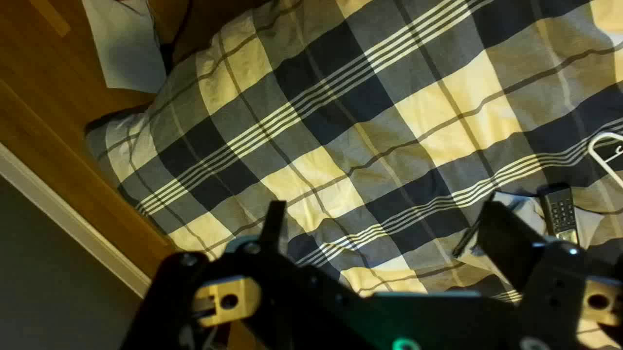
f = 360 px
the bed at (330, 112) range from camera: 24.6 in
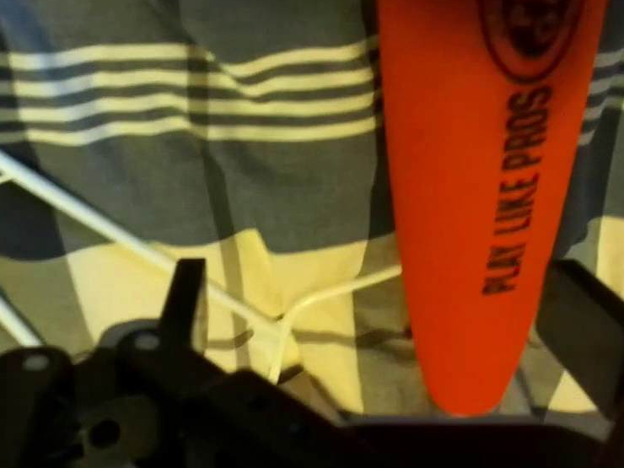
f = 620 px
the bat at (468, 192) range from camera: 10.5 in
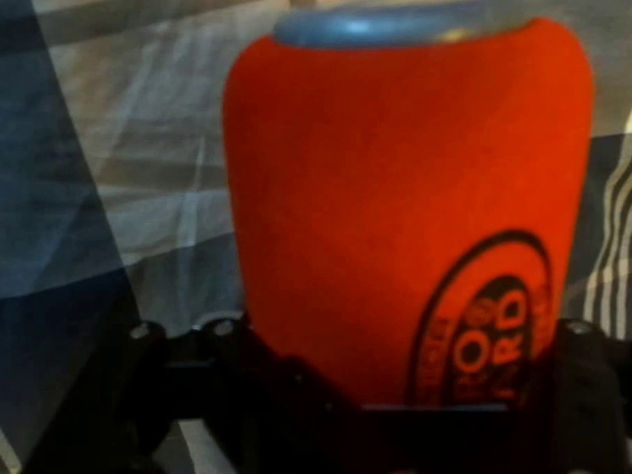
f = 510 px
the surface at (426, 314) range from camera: 4.7 in
